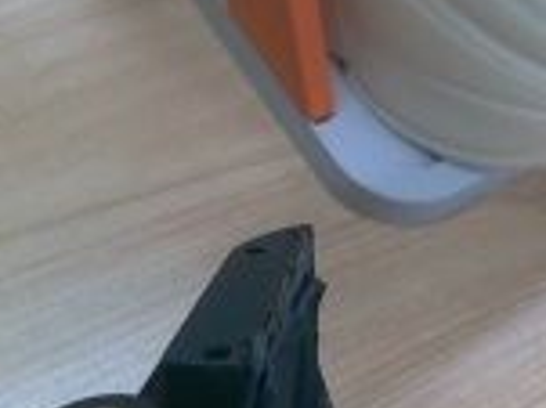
The surface at (439, 74) is how far from the camera? roughly 6.7 inches
Checking: how far is the surface at (424, 297) from my camera right now? roughly 7.2 inches
How much farther than the surface at (399, 34) is the surface at (493, 222) from the camera? roughly 1.0 inches
Say how far the surface at (399, 243) is from the surface at (139, 380). roughly 2.7 inches
